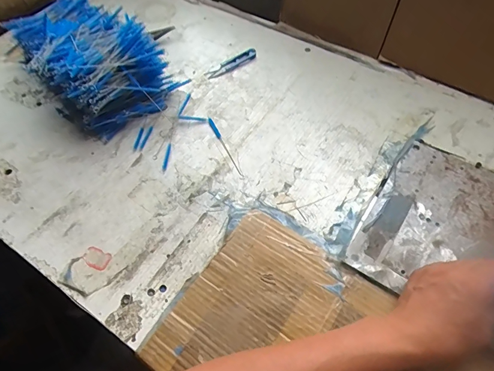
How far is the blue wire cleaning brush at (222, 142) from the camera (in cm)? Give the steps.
Edge pixels: (207, 118), (242, 176)
True span across the line of sight ~ 10.4 cm
Apparent span = sqrt((242 - 207)**2 + (176 - 118)**2) = 68 px
Focal length ~ 360 px
Distance from the camera = focal length * true span / apparent span = 360 * 10.4 / 68 = 55.1 cm
